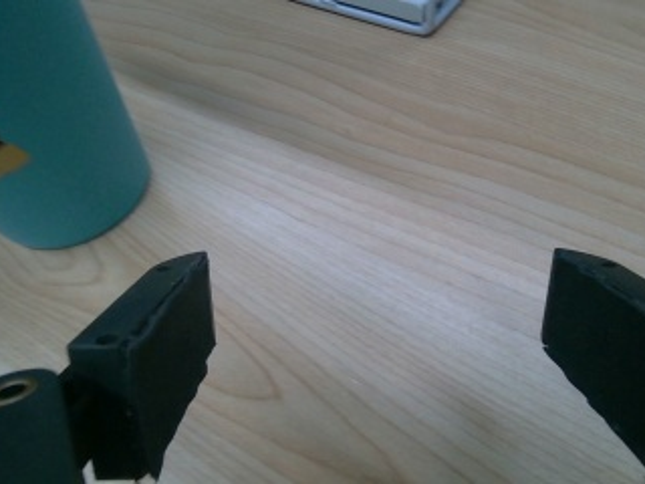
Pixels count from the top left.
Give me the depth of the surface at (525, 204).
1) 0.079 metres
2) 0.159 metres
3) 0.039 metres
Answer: 2
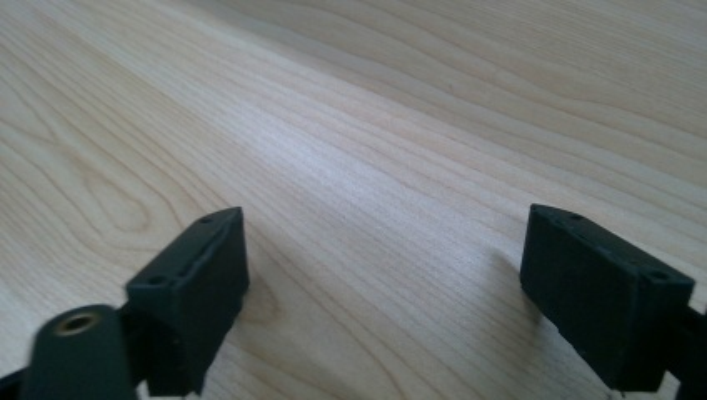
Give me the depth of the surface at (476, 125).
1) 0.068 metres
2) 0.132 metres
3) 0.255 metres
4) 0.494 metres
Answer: 2
